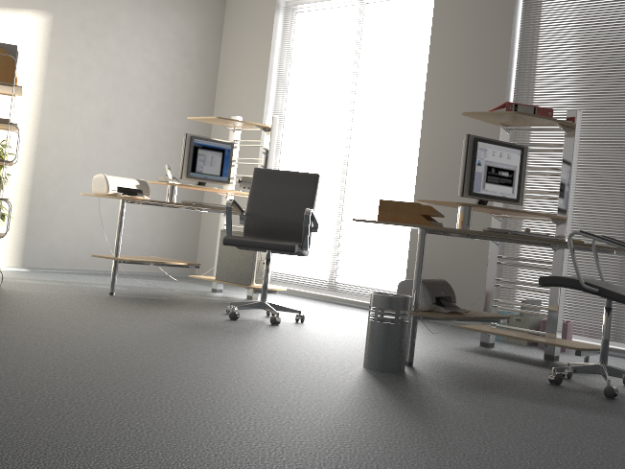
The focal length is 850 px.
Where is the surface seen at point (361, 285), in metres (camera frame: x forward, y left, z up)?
(7.72, -0.45, -0.46)

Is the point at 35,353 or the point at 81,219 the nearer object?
the point at 35,353

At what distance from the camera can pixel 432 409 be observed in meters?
3.38

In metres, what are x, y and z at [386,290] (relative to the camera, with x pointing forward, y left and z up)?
(7.37, -0.64, -0.48)

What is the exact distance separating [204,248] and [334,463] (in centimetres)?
669

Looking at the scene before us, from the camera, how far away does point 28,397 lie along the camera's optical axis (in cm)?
288

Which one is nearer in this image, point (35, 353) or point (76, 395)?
point (76, 395)

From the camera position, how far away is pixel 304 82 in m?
8.42

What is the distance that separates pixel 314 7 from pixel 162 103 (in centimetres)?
182

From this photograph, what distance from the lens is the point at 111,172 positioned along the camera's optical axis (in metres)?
8.27

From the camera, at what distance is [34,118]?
7.66 metres

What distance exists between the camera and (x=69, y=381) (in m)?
3.21

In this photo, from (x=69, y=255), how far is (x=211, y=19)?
2897mm

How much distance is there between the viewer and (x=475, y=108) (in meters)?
6.76

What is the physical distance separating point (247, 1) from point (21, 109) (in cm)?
264

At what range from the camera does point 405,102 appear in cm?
751

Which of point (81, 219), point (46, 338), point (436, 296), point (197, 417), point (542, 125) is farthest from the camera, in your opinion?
point (81, 219)

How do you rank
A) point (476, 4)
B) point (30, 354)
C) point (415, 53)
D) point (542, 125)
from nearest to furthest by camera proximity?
point (30, 354), point (542, 125), point (476, 4), point (415, 53)

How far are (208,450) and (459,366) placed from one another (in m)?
2.38

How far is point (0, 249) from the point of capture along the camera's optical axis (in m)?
7.55

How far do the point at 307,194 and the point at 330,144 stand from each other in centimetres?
217

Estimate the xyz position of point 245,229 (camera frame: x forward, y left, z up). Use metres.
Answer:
(6.06, 0.47, 0.04)

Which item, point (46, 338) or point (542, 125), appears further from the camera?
point (542, 125)
